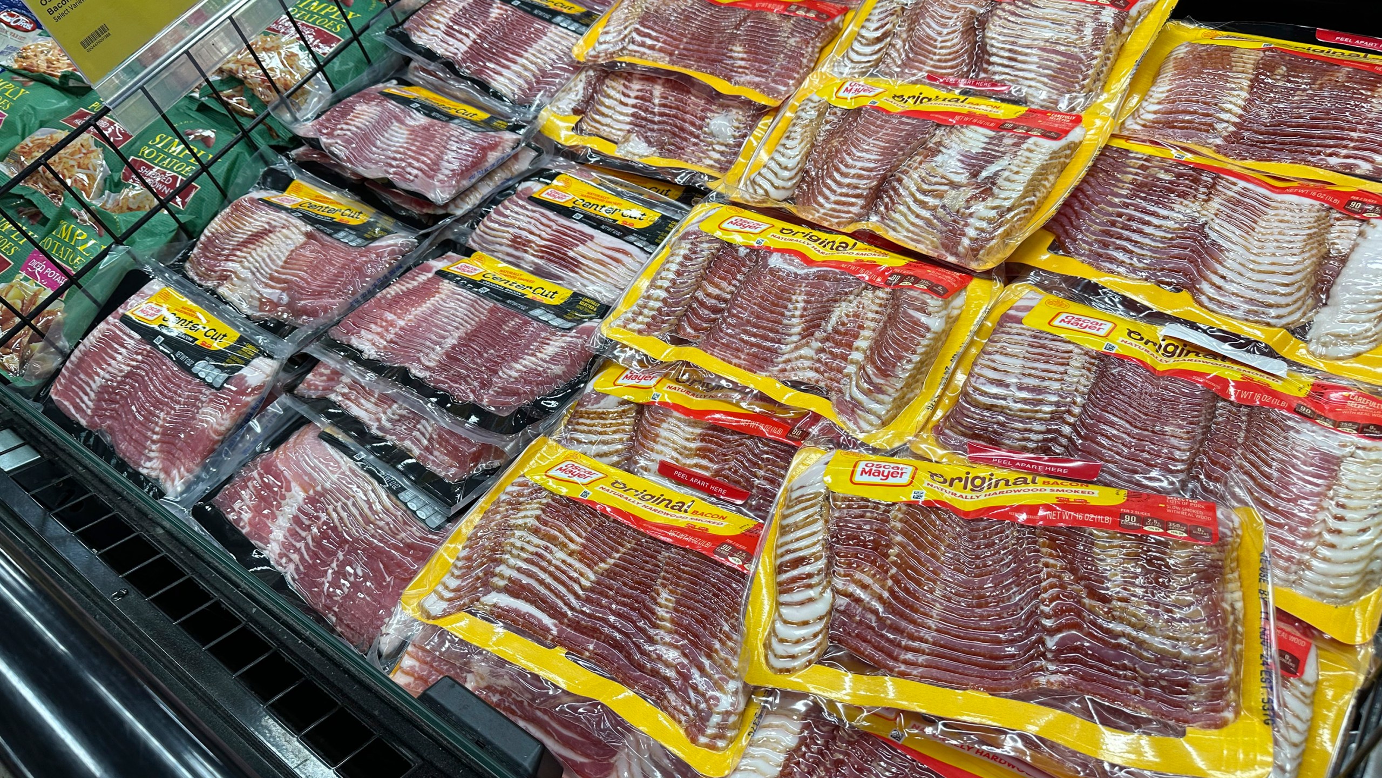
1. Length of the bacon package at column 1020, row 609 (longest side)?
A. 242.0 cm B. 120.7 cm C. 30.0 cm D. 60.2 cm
C. 30.0 cm
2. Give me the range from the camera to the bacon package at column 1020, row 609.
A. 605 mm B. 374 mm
A. 605 mm
